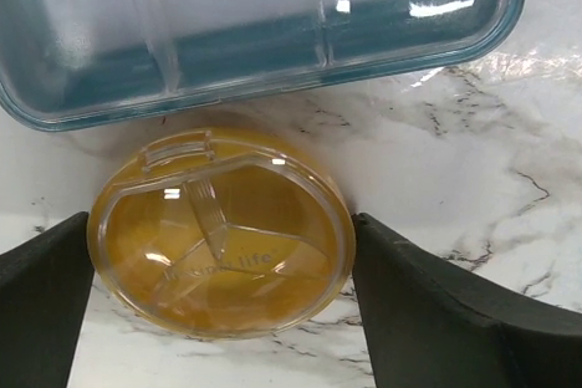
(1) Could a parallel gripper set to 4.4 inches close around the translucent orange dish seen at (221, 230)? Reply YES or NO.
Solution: YES.
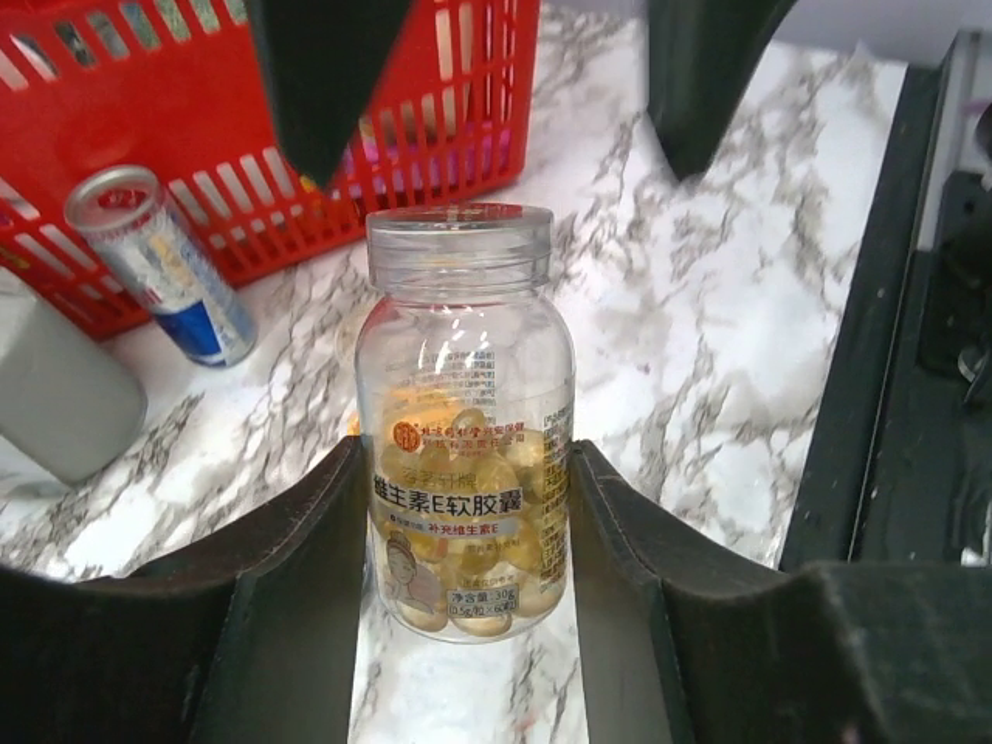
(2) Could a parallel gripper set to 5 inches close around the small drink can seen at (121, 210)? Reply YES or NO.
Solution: YES.
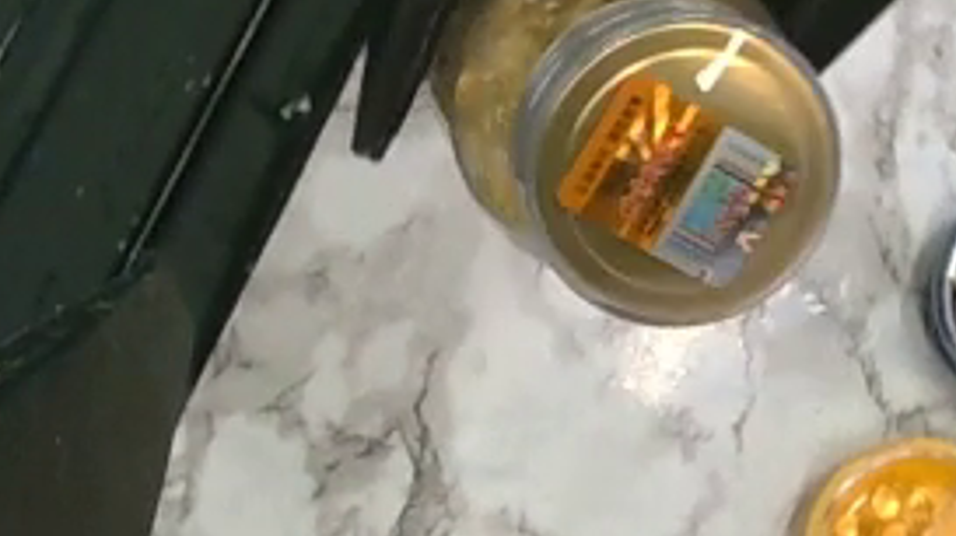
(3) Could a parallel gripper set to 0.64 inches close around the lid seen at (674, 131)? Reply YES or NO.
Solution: NO.
